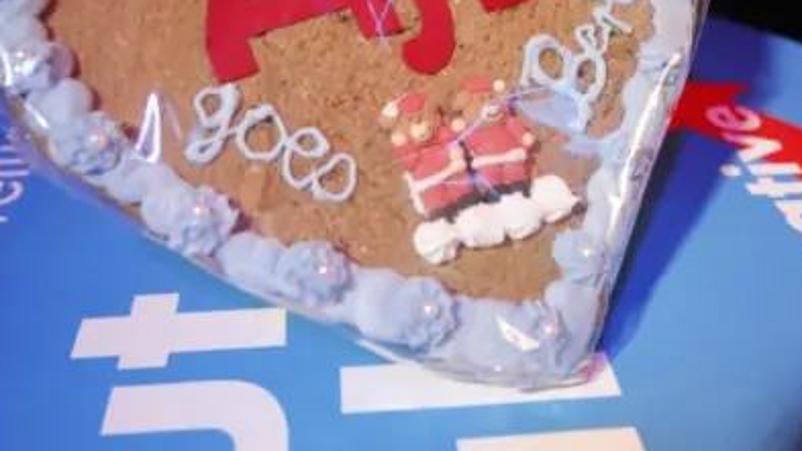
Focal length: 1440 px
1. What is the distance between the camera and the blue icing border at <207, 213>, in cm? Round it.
48 cm
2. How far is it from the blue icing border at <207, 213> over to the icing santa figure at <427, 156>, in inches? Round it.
3 in
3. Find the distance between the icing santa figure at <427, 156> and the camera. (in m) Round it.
0.51 m
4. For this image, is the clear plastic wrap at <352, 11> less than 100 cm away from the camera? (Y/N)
Y
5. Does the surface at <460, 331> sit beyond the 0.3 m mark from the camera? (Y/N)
Y
